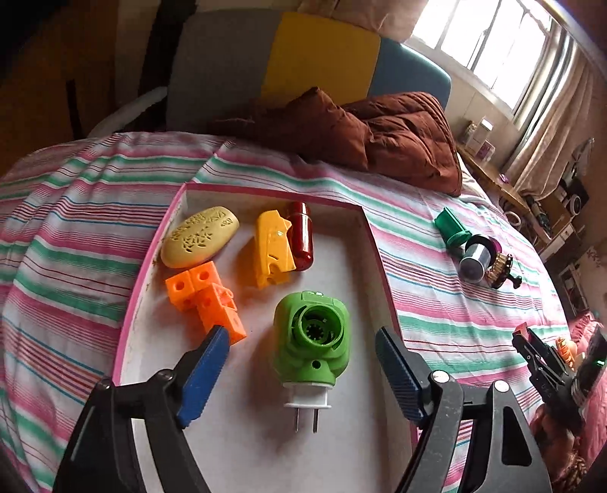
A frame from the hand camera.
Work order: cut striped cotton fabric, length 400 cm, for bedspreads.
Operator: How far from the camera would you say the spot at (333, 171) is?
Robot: 31.9 centimetres
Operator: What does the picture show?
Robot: A gripper reaches over a pink-rimmed tray of small colourful objects on a bed.
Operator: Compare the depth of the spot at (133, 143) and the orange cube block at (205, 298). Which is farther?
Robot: The spot at (133, 143)
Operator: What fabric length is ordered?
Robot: The fabric length ordered is 400 cm.
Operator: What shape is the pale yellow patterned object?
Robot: Oval
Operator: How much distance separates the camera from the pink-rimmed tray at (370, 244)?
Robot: 21.2 centimetres
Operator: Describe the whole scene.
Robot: A tray with a pink rim sits on a striped bedspread, holding green, orange, yellow, dark red and pale yellow items. Black gripper fingers with blue pads reach in from the bottom. Behind are a brown bundled cover, a grey, yellow and blue headboard, and a bright window with a curtain.
